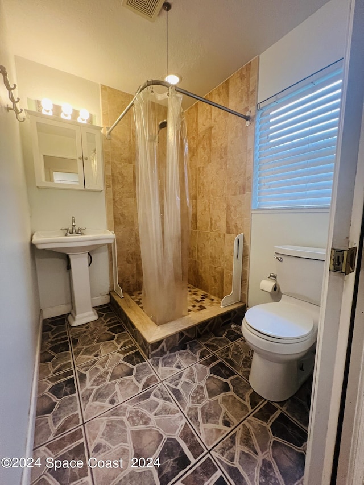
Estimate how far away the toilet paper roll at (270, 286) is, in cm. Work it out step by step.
Endpoints: (259, 287), (277, 287)
Real size ≈ 15.3 cm
Size in the image = 277 − 259 = 18 px
Focal length ≈ 190 px
Distance = focal length × real size / size in the image = 190 × 15.3 / 18 = 161.5 cm
